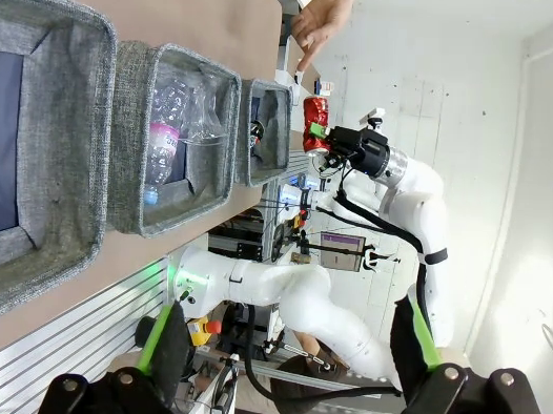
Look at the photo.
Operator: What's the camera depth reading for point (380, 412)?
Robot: 9.8 feet
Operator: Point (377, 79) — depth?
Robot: 11.1 feet
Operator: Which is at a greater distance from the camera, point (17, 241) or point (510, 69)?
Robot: point (510, 69)
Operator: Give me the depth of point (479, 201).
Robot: 10.8 feet
